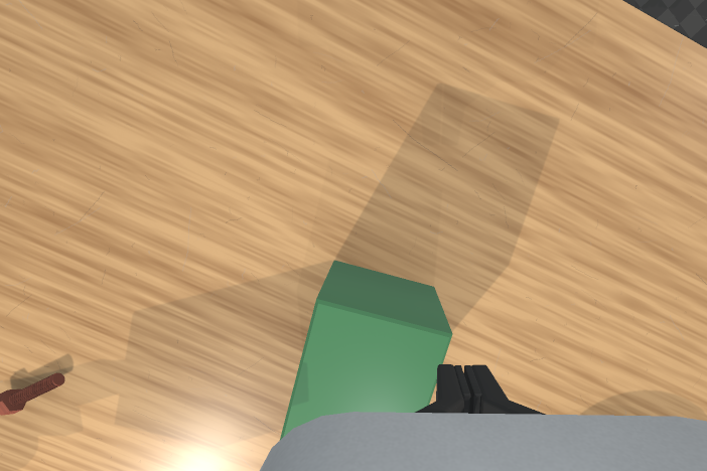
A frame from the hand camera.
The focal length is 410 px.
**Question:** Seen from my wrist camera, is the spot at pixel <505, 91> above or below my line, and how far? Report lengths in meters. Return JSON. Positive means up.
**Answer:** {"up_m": 0.108}

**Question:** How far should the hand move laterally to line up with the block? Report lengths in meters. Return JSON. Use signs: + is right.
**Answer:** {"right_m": -0.032}

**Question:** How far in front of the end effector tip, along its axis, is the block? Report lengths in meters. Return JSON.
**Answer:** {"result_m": 0.036}

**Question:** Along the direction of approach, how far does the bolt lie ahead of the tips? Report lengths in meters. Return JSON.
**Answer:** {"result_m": 0.090}

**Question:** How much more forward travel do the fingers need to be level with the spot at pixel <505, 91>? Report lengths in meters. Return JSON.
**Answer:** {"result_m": 0.105}

